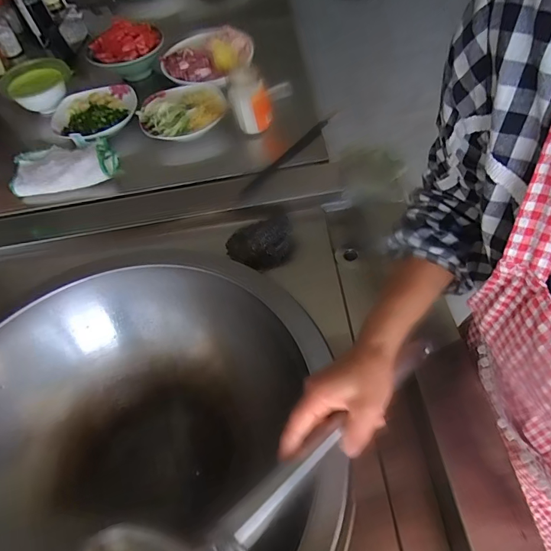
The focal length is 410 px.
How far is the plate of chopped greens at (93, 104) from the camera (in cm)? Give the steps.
Edge pixels: (51, 125), (137, 103)
True size ≈ 18.4 cm
Size in pixels = √((137 - 51)² + (125 - 103)²) = 89 px
Distance = focal length · true size / size in pixels = 410 · 18.4 / 89 = 84.8 cm
